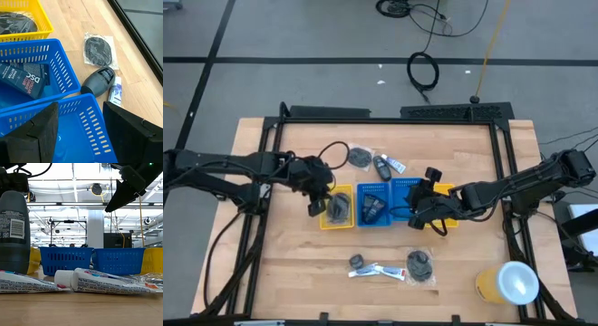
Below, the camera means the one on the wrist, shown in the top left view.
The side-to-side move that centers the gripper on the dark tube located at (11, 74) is 94 millimetres left.
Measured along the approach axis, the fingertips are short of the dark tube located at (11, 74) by 117 millimetres.
